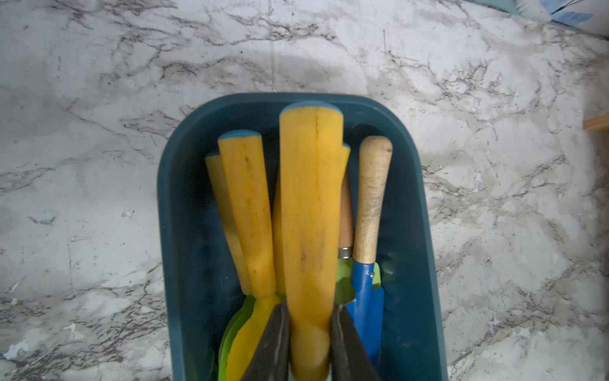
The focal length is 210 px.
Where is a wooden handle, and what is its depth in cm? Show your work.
Location: (375, 148)
Opposite edges: (363, 263), (377, 136)
Span in pixels = sqrt((377 - 363)^2 + (263 - 136)^2) = 128 px
True span: about 9.0 cm
Distance from the camera = focal length * true span / span in pixels = 210 * 9.0 / 128 = 14.8 cm
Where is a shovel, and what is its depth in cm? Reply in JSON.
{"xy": [364, 308], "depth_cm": 17.5}
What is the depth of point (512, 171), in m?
0.275
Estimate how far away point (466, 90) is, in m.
0.259
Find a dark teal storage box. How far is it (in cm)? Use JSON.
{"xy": [204, 297], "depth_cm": 14.1}
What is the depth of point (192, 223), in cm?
13.0
